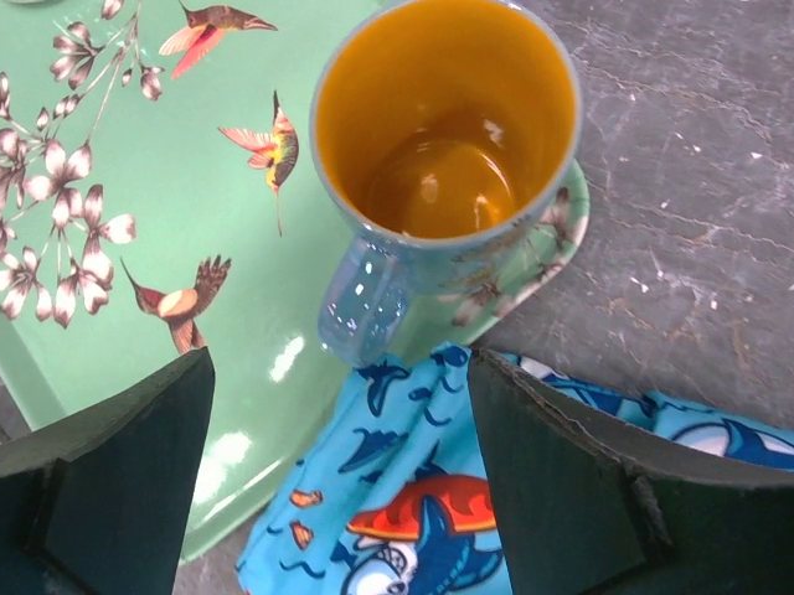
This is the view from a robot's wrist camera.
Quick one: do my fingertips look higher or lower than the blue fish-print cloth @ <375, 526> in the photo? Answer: higher
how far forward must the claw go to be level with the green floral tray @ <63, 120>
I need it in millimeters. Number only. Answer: 210
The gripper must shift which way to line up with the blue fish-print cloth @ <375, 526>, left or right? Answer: right
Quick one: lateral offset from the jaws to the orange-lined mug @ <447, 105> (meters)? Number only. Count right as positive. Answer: +0.046
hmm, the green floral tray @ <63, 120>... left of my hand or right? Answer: left
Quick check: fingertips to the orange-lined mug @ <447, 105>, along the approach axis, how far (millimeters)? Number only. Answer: 130
